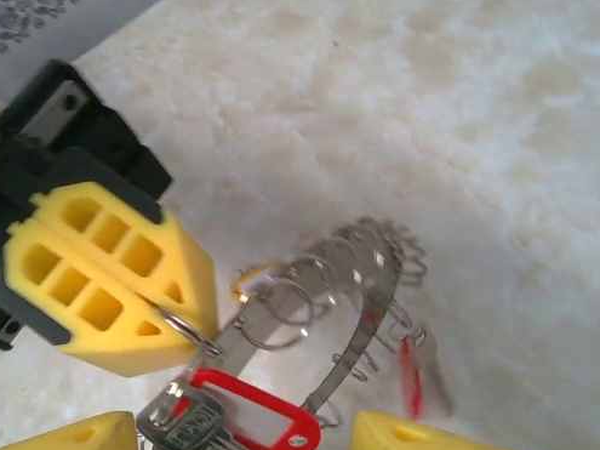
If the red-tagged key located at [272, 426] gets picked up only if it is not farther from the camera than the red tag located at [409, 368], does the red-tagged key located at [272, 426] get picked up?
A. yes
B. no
A
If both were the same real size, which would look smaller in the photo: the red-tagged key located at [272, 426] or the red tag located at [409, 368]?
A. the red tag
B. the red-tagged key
A
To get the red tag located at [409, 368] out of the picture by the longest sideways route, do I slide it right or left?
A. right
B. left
B
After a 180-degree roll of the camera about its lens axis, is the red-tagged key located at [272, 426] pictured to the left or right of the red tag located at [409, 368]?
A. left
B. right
B
